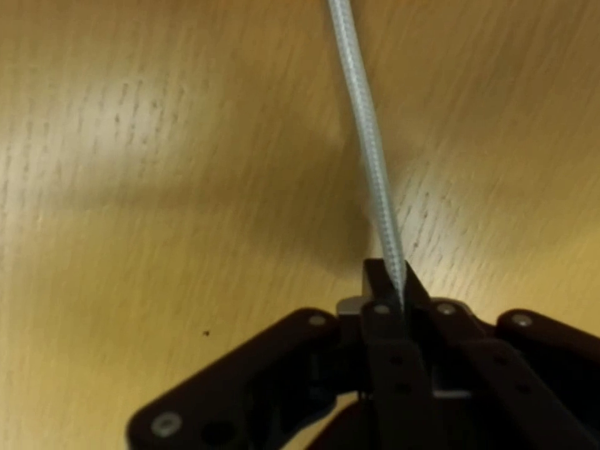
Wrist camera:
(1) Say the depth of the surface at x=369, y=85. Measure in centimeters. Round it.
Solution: approx. 16 centimeters
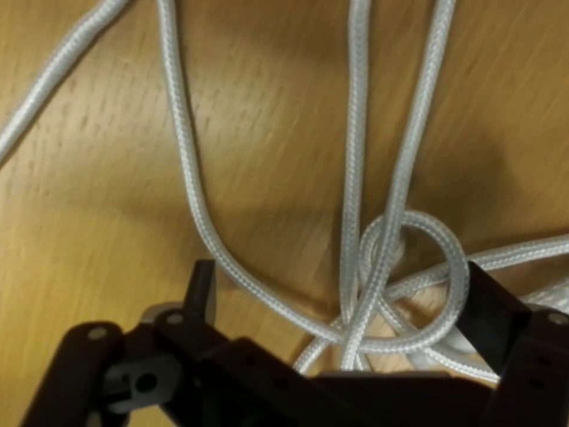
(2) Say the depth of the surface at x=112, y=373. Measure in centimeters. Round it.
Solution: approx. 10 centimeters
